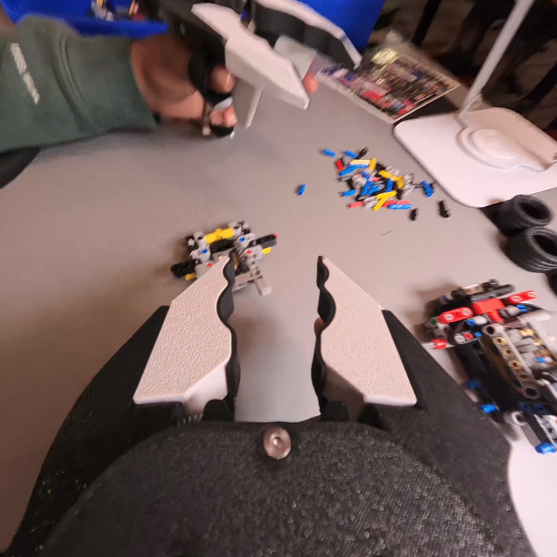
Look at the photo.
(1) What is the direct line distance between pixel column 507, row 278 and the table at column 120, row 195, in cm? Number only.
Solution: 39.4
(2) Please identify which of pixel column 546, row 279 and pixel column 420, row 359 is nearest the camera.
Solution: pixel column 420, row 359
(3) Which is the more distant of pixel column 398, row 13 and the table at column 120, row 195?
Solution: pixel column 398, row 13
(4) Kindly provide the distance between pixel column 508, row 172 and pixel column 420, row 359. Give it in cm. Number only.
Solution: 37.2
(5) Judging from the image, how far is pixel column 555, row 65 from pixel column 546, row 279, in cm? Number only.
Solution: 186.3
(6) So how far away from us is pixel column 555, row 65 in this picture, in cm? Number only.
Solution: 119.8
